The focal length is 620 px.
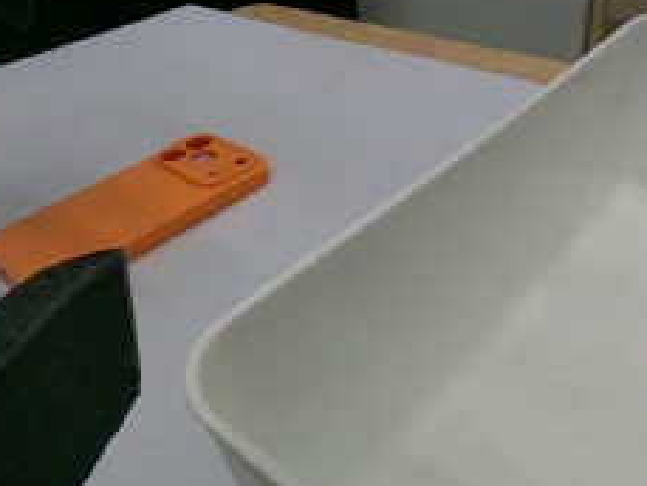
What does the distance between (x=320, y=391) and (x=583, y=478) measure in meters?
0.09

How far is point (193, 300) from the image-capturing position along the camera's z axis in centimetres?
29.7

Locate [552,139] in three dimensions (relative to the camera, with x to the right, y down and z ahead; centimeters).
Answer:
(8.9, -4.0, 23.1)

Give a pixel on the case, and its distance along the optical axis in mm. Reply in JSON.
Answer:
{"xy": [125, 210], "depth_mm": 351}

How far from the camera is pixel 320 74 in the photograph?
51.2 centimetres

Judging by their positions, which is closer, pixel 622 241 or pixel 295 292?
pixel 295 292

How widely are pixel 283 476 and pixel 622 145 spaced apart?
25.7 centimetres

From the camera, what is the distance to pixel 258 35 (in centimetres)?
61.6

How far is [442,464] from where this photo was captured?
20.5 centimetres

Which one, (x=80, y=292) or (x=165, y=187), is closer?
(x=80, y=292)

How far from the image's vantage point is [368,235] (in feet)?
0.54

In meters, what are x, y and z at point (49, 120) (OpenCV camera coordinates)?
(-0.214, -0.097, 0.499)

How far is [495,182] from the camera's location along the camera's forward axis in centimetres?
20.7

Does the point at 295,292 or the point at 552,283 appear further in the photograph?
the point at 552,283

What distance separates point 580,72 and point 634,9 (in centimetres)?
134.4

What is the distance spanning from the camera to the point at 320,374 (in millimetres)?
170

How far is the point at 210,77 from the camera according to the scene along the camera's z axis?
0.54 meters

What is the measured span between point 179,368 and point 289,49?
1.279 ft
